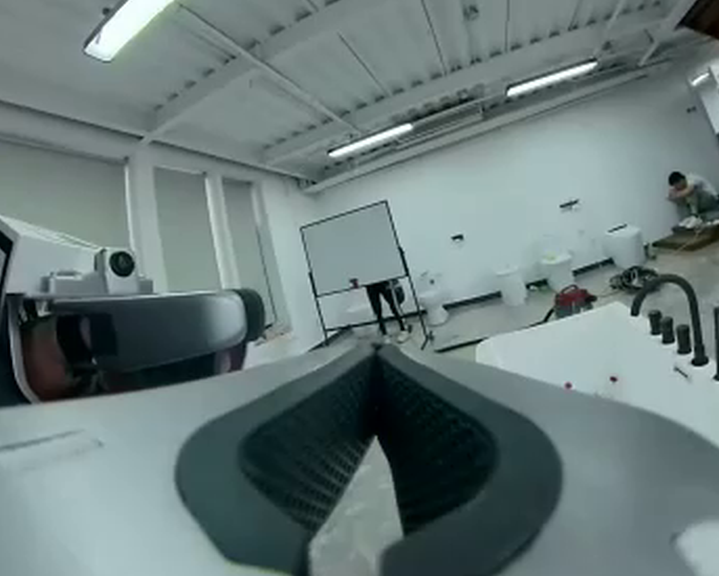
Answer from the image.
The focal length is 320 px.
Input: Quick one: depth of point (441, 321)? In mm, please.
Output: Roughly 4494 mm from the viewpoint.
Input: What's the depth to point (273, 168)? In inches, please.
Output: Roughly 171.0 in.
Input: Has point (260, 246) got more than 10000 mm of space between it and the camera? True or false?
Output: false
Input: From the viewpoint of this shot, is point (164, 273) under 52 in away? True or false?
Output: false
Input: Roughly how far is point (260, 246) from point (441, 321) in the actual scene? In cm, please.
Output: 275.8 cm or so.
